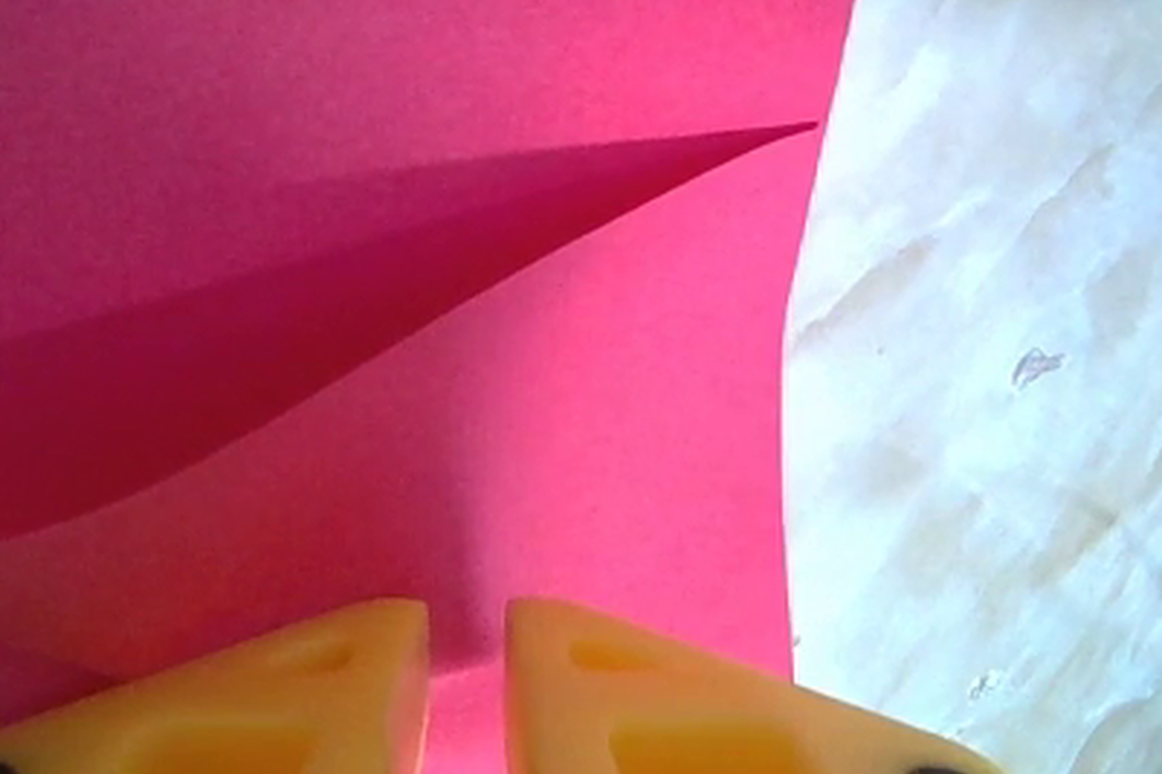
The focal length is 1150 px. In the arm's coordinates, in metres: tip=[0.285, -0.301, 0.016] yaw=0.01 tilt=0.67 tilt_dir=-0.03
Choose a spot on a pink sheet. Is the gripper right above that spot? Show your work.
Pink sheet: pixel (195, 36)
Going straight down, the gripper lands at: (454, 642)
Error right in the picture ≈ -0.016 m
Error up in the picture ≈ 0.055 m
Picture right, in the arm's axes = (cos(yaw), sin(yaw)) = (cos(0.01), sin(0.01)) = (1.000, 0.010)
Picture up, in the arm's axes = (-sin(yaw), cos(yaw)) = (-0.010, 1.000)
Move = error right × picture right + error up × picture up = -0.016 × (1.000, 0.010) + 0.055 × (-0.010, 1.000) = (-0.017, 0.055) m
Goal = tip + move = (0.285, -0.301) + (-0.017, 0.055) = (0.268, -0.246) m
Distance to move = √((-0.017)² + 0.055²) = 0.058 m
Lined up (within 0.02 m)? 0.058 ≥ 0.02, so no
